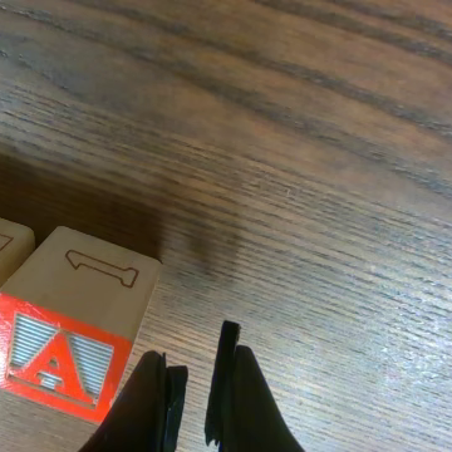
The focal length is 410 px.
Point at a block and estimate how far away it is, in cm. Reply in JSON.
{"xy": [72, 300], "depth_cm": 8.9}
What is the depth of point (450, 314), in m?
0.10
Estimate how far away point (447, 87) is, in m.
0.08
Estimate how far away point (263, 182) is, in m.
0.09
